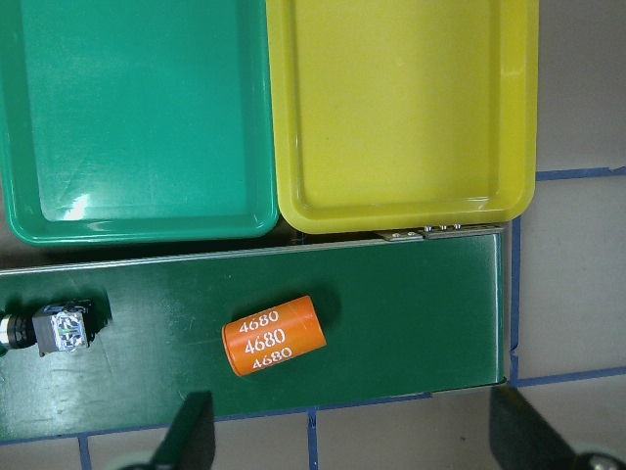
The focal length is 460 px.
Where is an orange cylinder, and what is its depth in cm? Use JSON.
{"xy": [279, 333], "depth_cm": 38.5}
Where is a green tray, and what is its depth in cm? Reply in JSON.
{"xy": [135, 108], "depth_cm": 43.6}
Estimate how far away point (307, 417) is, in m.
0.50
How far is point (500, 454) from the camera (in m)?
0.14
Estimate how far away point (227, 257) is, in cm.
39.8
